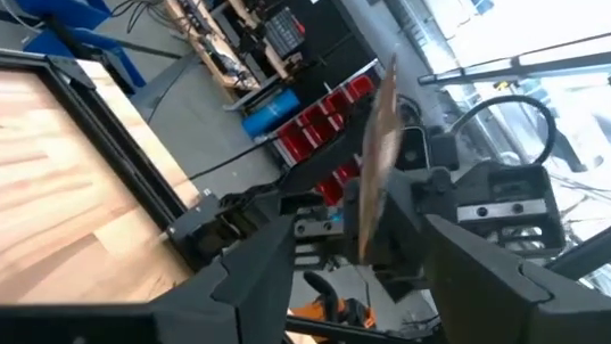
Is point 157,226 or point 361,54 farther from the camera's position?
point 361,54

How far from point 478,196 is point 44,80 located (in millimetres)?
627

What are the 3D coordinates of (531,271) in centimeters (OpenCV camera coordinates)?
(4.3, 1.9, 6.6)

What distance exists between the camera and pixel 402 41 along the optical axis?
14.531 feet

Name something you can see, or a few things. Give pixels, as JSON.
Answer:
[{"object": "edge-on sachet", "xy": [377, 148]}]

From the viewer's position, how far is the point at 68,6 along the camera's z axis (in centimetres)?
220.8

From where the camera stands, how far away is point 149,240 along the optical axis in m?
0.564

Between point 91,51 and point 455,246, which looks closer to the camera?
point 455,246

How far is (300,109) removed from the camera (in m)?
4.284

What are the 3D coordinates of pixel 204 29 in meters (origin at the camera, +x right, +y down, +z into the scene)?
(-0.527, -0.748, 1.947)

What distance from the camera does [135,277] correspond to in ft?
1.645

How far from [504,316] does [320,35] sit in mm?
4689

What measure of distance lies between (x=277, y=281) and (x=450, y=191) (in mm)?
168

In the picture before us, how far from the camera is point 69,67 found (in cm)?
61.2

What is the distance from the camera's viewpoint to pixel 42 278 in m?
0.393

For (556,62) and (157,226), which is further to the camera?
(556,62)

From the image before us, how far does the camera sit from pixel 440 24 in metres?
4.003

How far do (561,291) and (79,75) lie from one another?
72.0 cm
